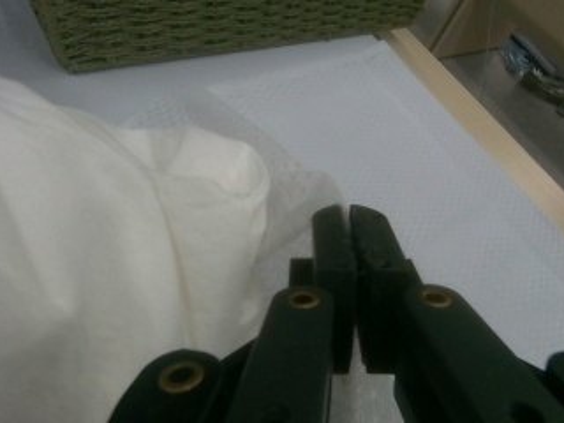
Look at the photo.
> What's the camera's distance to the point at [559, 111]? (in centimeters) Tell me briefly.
The distance between the lens and the point at [559, 111] is 179.9 centimeters.
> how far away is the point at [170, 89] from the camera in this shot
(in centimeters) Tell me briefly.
The point at [170, 89] appears at a camera distance of 30.9 centimeters.
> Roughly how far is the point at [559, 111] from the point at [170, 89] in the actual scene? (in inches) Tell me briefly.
The real-world distance between the point at [559, 111] and the point at [170, 89] is approximately 83.9 inches.
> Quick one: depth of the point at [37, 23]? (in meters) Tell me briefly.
Seen from the camera, the point at [37, 23] lies at a depth of 0.310 meters.
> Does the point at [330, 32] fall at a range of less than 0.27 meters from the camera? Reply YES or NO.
NO.
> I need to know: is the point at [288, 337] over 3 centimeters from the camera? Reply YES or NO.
YES.
